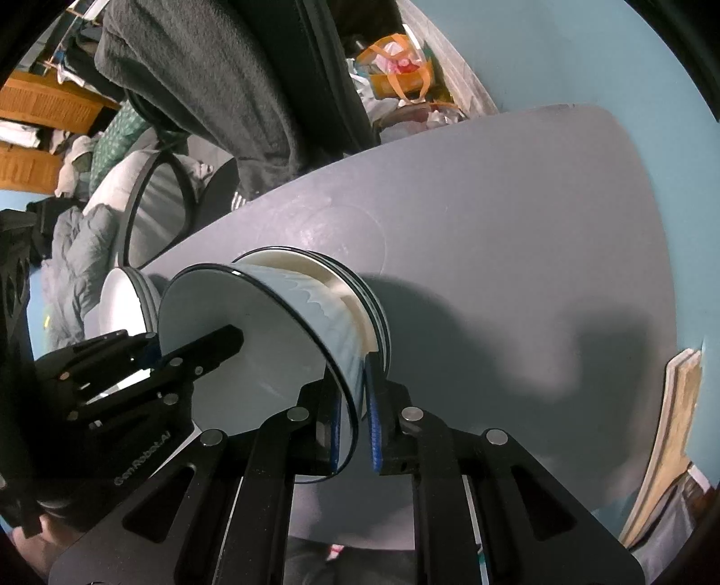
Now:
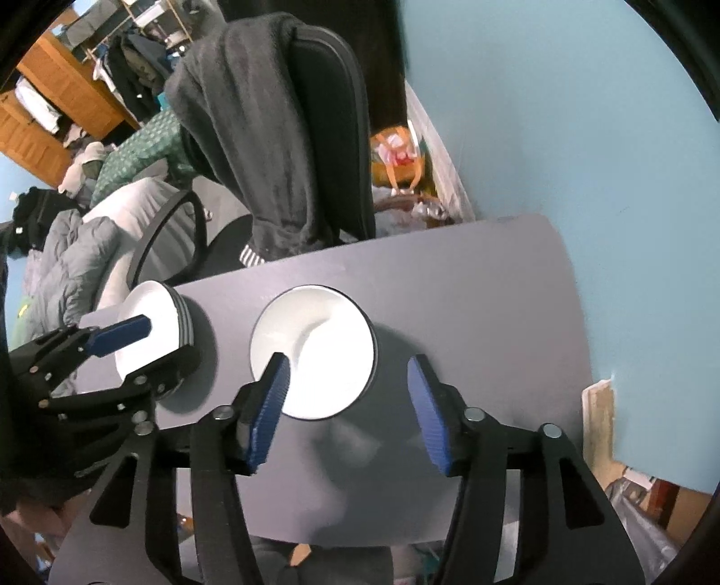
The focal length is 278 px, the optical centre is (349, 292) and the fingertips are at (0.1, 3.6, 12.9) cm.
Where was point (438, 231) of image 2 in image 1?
[456, 127]
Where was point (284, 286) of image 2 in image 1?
[255, 238]
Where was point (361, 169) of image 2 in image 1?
[328, 72]
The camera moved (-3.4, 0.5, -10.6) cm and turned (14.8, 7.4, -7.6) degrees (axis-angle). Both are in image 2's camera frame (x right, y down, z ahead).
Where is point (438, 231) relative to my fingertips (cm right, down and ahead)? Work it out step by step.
Match in image 1: (456, 127)
Lens distortion: too large to triangulate
Depth by eye ~ 31.8 cm
Right of the camera ~ 10.8 cm
Down from the camera ~ -7.5 cm
From the fingertips = (right, down, depth) - fingertips = (10.8, -7.5, 31.8) - (0.1, 3.6, 12.9) = (10.7, -11.1, 18.9) cm
Between the fingers? no
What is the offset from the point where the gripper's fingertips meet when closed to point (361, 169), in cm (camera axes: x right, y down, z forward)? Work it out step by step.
Match in image 1: (328, 72)
Lens distortion: large, but it has little effect on this depth
Corrected for the turn = (328, 72) rotated by (-14.8, -7.4, 7.6) degrees = (318, 166)
Parallax in x = 318 - 361 = -43 px
Pixels from centre = 318 - 349 = -31 px
Depth = (focal length * move right - pixels from centre * move ahead) / parallax = (278 * (-3.4) - (-31) * (-10.6)) / (-43) = (-945.2 - 328.6) / (-43) = -1273.8 / (-43) = 29.6 cm
Right of the camera ~ 1.3 cm
Down from the camera ~ -14.0 cm
From the fingertips = (right, down, depth) - fingertips = (1.3, -14.0, 29.6) - (0.1, 3.6, 12.9) = (1.2, -17.6, 16.7) cm
Between the fingers? no
